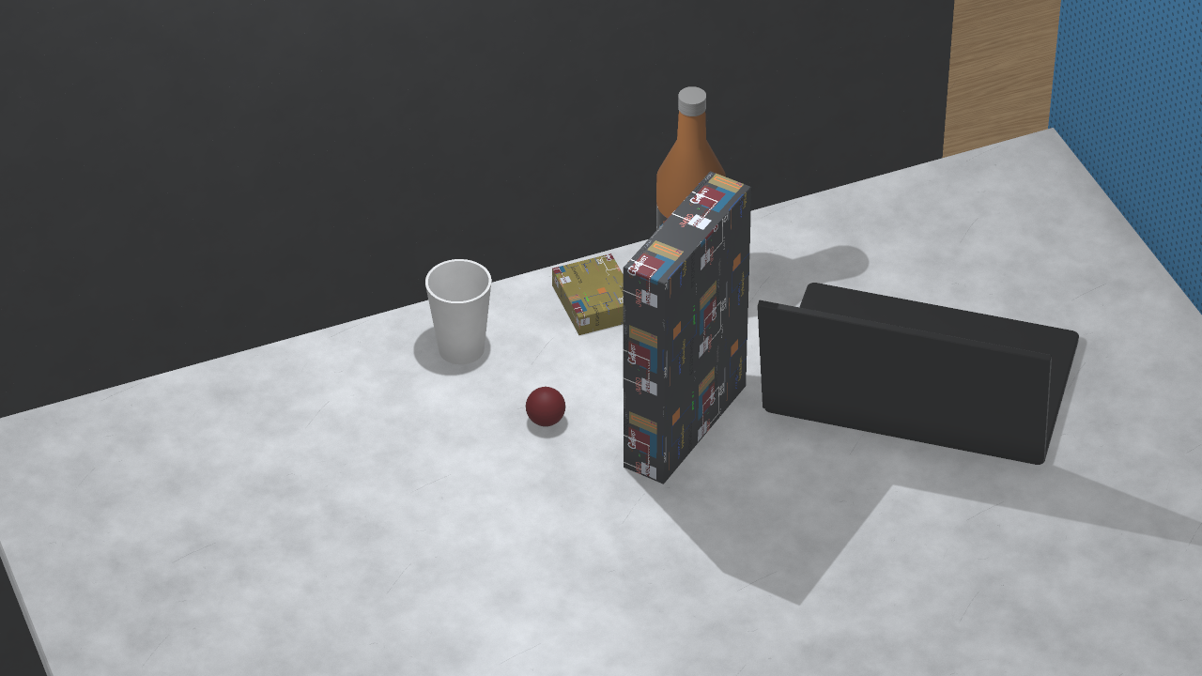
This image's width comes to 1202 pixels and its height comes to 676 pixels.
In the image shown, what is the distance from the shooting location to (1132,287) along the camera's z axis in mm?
4029

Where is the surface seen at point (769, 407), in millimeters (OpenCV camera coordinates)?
(184, 75, 3872)

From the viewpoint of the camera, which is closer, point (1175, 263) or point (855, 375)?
point (855, 375)

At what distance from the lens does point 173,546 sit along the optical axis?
12.271 ft

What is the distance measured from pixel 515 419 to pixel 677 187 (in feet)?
1.02

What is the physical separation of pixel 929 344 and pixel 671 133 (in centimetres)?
82.1

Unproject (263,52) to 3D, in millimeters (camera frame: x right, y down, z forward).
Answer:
(-390, -330, 4091)

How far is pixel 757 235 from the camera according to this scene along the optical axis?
4.10 metres

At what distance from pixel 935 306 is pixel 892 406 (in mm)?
225

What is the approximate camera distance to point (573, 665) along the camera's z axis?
3.61 metres

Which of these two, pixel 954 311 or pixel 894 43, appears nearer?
pixel 954 311

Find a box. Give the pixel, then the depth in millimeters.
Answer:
[591,293], 3985 millimeters

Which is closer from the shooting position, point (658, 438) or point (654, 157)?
point (658, 438)

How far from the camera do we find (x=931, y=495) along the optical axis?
149.15 inches

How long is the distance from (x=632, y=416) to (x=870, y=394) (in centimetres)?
25.9

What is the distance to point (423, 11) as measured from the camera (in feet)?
13.60

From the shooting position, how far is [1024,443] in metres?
3.79

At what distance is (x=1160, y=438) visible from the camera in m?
3.85

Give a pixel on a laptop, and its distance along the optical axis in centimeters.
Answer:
[916, 371], 373.8 centimeters
